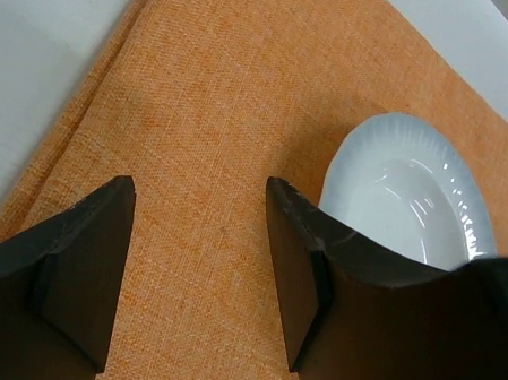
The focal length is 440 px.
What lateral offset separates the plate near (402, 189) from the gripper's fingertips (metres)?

right by 0.129

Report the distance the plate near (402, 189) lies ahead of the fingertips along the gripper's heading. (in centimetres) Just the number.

8.2

